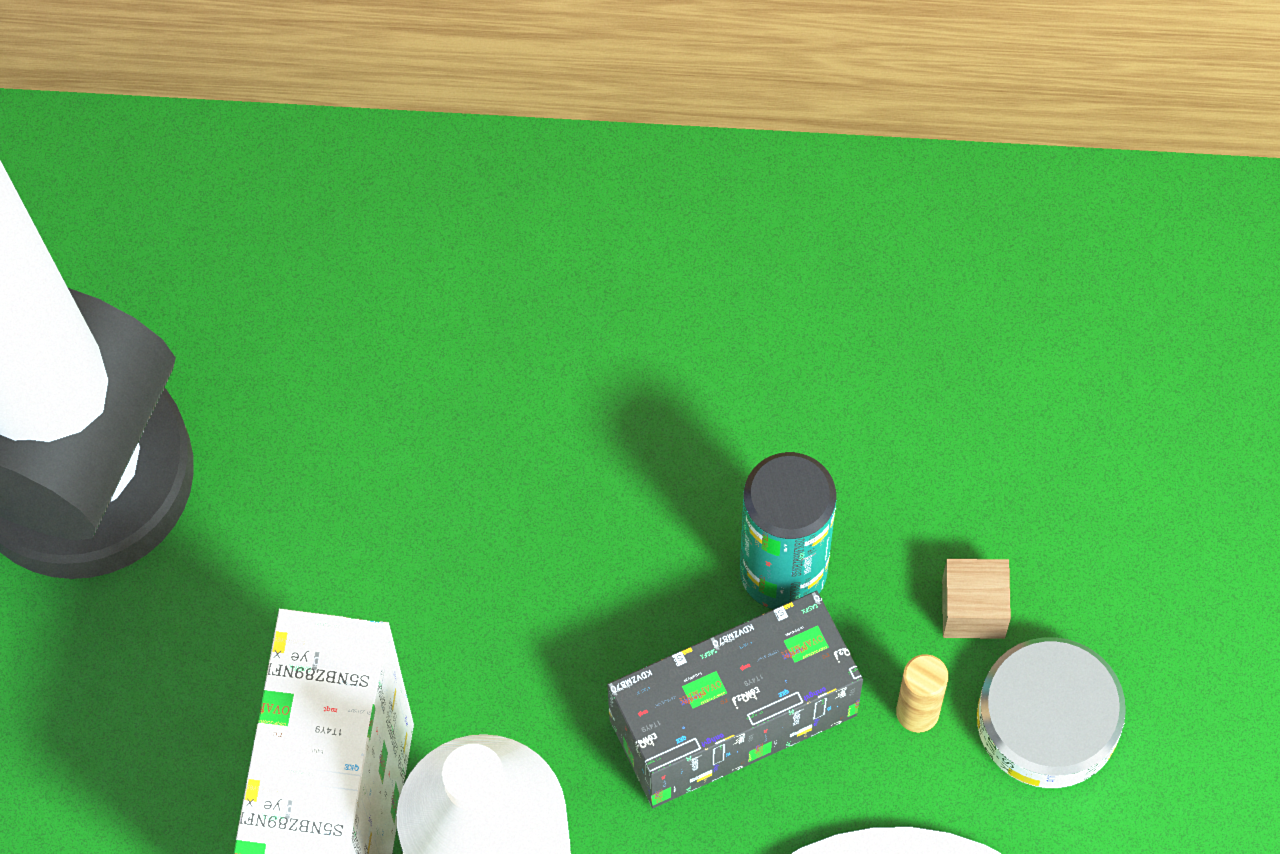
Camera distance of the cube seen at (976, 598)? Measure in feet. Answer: 6.5
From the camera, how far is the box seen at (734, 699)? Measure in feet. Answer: 6.3
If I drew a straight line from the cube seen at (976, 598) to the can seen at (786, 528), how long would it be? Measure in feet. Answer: 0.5
